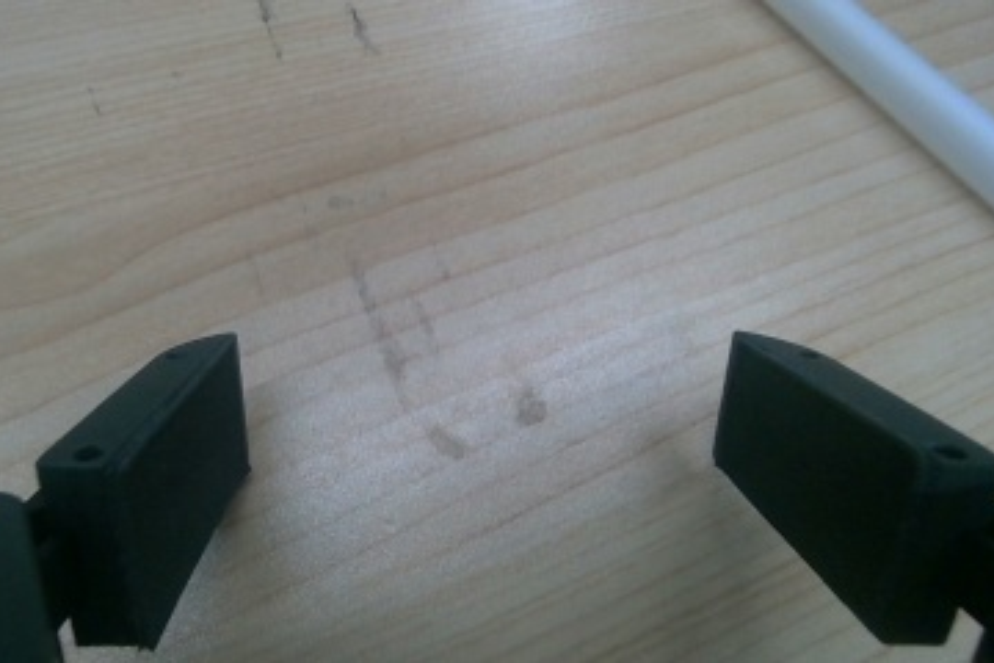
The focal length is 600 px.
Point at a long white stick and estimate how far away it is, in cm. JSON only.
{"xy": [959, 131], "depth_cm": 14.2}
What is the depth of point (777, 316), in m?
0.12
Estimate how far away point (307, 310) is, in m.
0.12
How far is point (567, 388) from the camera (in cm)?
11.5
